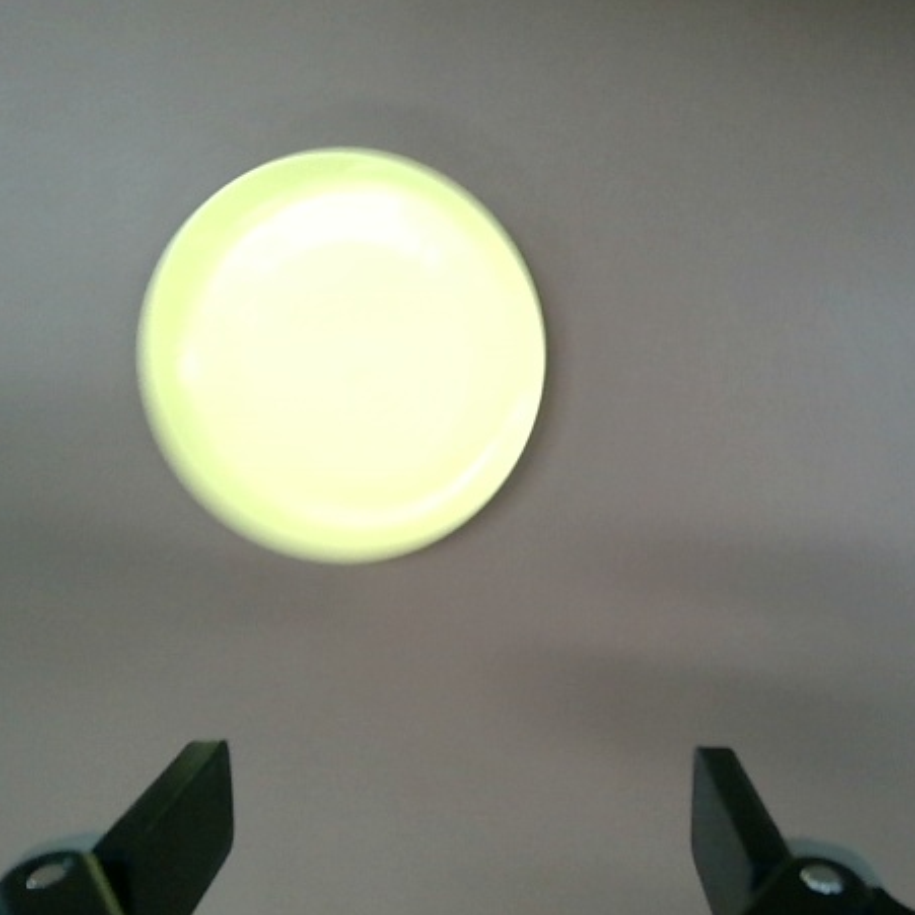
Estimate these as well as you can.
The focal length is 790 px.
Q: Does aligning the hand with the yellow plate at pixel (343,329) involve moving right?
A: nope
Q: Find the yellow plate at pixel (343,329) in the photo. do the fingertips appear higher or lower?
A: lower
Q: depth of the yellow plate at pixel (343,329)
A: 368 mm
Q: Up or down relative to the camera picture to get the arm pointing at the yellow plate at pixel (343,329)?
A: up
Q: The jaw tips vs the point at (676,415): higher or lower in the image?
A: lower
